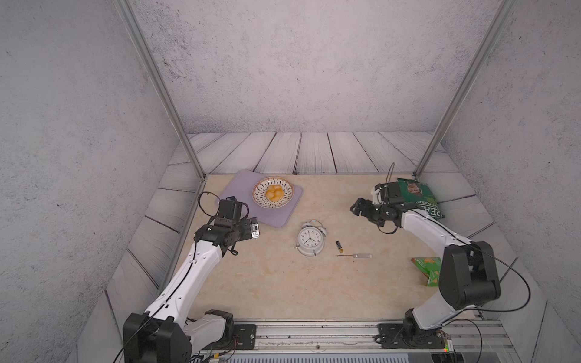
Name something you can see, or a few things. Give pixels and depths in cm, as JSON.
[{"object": "yellow fruit in bowl", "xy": [275, 193], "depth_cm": 110.6}]
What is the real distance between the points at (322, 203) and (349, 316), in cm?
49.1
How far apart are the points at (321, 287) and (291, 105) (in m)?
0.747
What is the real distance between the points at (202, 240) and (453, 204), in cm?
102.5
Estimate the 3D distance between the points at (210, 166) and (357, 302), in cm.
96.0
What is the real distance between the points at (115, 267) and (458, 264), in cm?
90.0
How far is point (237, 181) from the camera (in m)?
1.216
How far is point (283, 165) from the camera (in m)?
1.231
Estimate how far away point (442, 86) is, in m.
0.920
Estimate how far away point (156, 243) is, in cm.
85.5
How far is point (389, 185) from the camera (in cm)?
72.7
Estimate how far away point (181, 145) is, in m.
1.078
